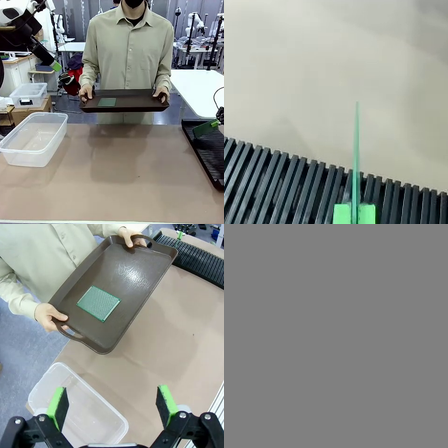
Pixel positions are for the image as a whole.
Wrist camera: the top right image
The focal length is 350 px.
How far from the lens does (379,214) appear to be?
0.26 m

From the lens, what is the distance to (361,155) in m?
0.31

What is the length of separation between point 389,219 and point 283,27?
0.894 feet

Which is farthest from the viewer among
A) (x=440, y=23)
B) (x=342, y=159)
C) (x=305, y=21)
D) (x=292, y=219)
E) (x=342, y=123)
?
(x=440, y=23)

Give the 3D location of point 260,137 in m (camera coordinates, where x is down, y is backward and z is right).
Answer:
(0.023, -0.309, -0.070)

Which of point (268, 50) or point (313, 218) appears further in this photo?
point (268, 50)

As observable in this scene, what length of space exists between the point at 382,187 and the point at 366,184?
0.047 feet

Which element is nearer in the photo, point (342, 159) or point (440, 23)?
point (342, 159)

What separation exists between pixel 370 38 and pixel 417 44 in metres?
0.06

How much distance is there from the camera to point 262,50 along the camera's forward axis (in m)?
0.39

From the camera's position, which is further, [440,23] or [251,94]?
[440,23]

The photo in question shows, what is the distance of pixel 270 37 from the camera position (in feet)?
1.32

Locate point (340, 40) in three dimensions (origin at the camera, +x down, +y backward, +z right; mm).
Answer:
(-87, -411, 5)

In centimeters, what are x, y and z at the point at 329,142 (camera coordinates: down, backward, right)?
(2.8, -31.4, -0.6)

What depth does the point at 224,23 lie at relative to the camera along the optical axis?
412 millimetres

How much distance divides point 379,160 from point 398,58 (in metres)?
0.15

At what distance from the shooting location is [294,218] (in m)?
0.24

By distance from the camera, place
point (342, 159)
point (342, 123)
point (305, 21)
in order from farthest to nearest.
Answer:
1. point (305, 21)
2. point (342, 123)
3. point (342, 159)

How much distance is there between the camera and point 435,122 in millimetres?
344

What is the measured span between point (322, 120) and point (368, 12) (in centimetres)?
20.4

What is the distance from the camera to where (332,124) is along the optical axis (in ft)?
1.07

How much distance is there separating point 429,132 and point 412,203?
0.09 m

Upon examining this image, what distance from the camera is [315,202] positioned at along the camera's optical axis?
0.844ft
